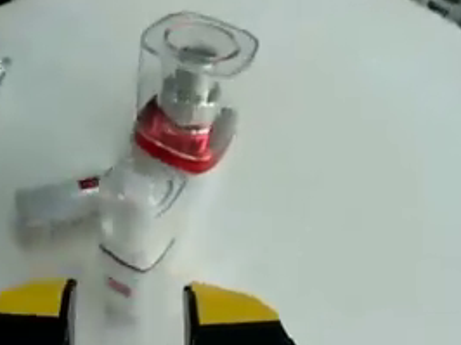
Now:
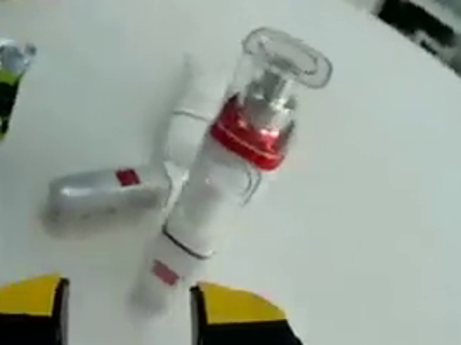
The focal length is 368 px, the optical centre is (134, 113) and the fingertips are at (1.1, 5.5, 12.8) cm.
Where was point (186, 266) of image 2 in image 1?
[131, 279]
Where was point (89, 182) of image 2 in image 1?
[53, 195]
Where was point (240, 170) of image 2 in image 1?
[161, 178]
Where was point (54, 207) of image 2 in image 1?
[23, 221]
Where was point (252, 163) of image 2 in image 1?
[177, 168]
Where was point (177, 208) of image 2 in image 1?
[107, 224]
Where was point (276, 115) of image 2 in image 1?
[200, 111]
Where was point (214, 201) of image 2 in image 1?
[135, 215]
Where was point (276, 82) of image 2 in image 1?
[189, 77]
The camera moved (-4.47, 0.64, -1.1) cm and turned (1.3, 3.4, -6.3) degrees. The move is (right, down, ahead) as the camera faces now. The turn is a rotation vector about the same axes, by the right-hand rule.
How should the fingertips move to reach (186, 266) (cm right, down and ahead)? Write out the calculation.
Match in image 1: (131, 279)
Lens distortion: noticeable, but triangulation still works here
With the camera's turn undone = (131, 279) rotated by (-1.3, -3.4, 6.3) degrees = (90, 287)
Shift in x = 90 − 186 = -96 px
Pixels from centre = 90 − 134 = -44 px
Depth = (focal length × move right − pixels from centre × move ahead) ÷ shift = (368 × (-4.47) − (-44) × (-1.1)) ÷ (-96) = (-1644.96 − 48.4) ÷ (-96) = -1693.36 ÷ (-96) = 17.6 cm
Right of the camera ≈ 2.7 cm
Down from the camera ≈ 7.8 cm
From the fingertips = (right, down, depth) − fingertips = (2.7, 7.8, 17.6) − (1.1, 5.5, 12.8) = (1.6, 2.3, 4.8) cm
Would the fingertips close on that exact spot? no
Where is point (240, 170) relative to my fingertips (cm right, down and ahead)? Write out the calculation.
Match in image 1: (161, 178)
Lens distortion: small
With the camera's turn undone = (161, 178) rotated by (-1.3, -3.4, 6.3) degrees = (131, 188)
Shift in x = 131 − 240 = -109 px
Pixels from centre = 131 − 134 = -3 px
Depth = (focal length × move right − pixels from centre × move ahead) ÷ shift = (368 × (-4.47) − (-3) × (-1.1)) ÷ (-109) = (-1644.96 − 3.3) ÷ (-109) = -1648.26 ÷ (-109) = 15.1 cm
Right of the camera ≈ 4.5 cm
Down from the camera ≈ 2.4 cm
From the fingertips = (right, down, depth) − fingertips = (4.5, 2.4, 15.1) − (1.1, 5.5, 12.8) = (3.4, -3.1, 2.3) cm
Would the fingertips close on that exact spot? no
